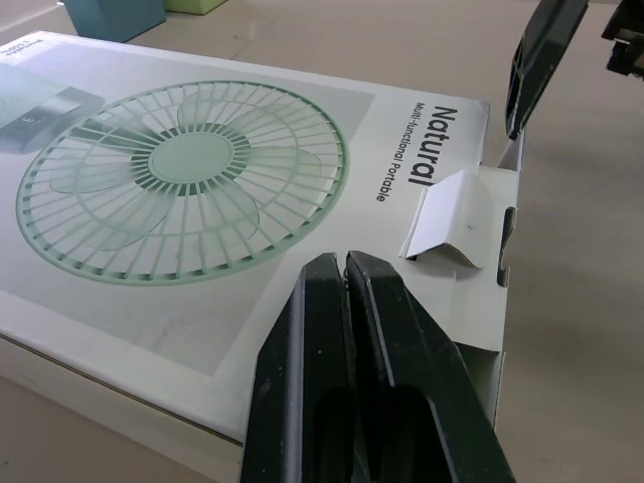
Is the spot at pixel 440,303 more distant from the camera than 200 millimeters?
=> No.
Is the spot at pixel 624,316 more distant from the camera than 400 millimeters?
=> No.
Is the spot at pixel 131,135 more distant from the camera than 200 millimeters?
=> No.
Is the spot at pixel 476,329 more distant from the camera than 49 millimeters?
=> Yes.
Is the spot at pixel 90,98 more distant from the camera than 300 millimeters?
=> No.
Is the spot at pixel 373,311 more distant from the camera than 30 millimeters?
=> Yes.
